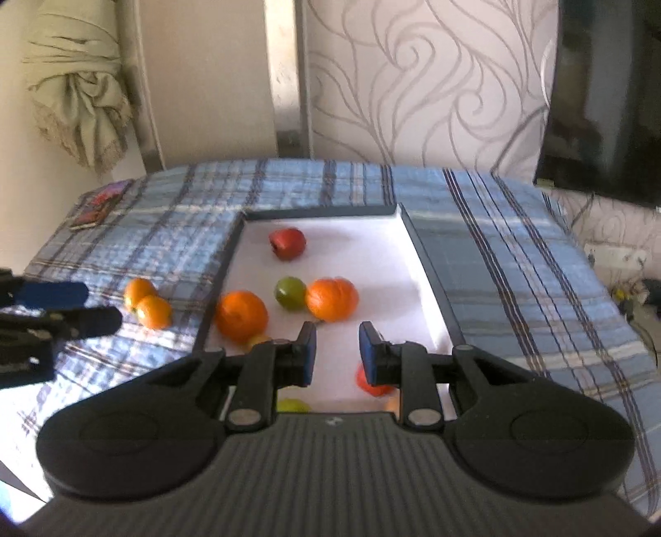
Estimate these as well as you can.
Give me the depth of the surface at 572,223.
I'd estimate 0.613 metres.
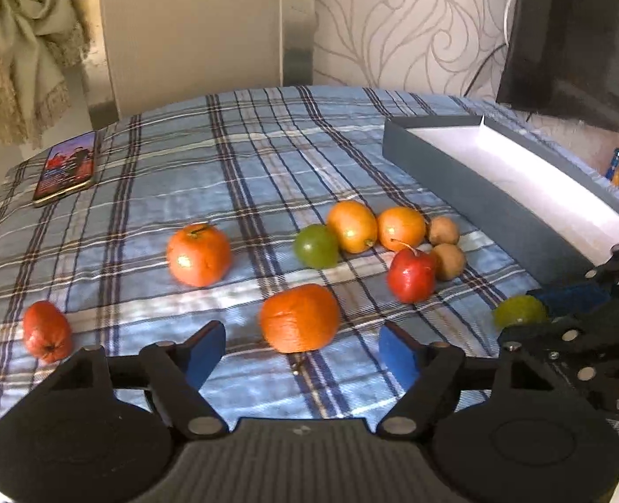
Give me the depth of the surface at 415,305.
I'd estimate 0.188 metres.
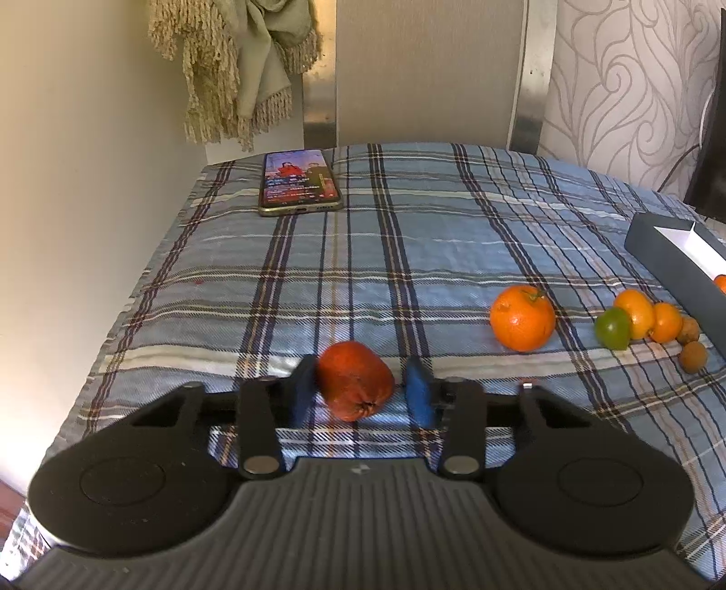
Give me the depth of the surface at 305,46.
I'd estimate 0.377 metres.
